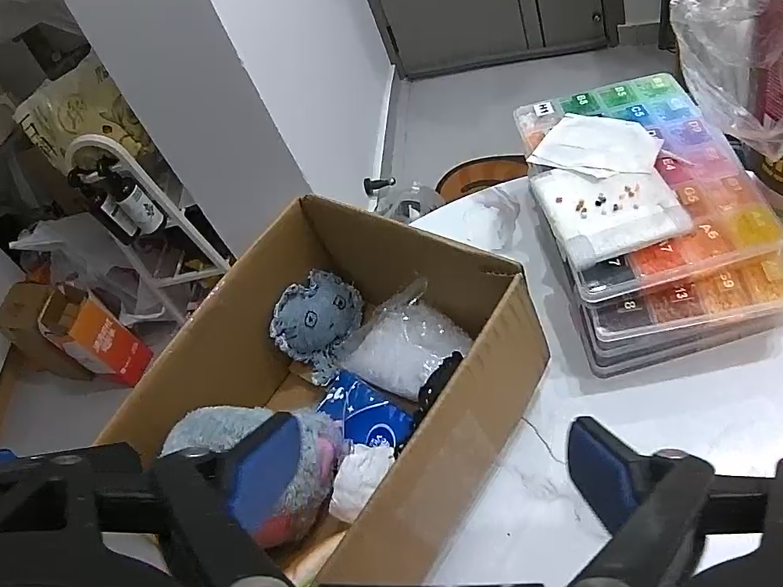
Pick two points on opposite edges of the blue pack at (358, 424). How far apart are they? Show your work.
Actual size ≈ 3.4 cm
Edge pixels: (346, 442), (380, 394)
Size in the image = √((380 - 346)² + (442 - 394)²) = 59 px
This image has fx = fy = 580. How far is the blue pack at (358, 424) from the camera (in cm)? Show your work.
Distance from the camera = focal length × actual size / size in the image = 580 × 3.4 / 59 = 33.4 cm
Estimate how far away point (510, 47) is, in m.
1.826
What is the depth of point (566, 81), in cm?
170.7
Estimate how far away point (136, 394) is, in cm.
28.5
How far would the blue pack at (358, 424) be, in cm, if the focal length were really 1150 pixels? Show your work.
Distance from the camera = focal length × actual size / size in the image = 1150 × 3.4 / 59 = 66.3 cm
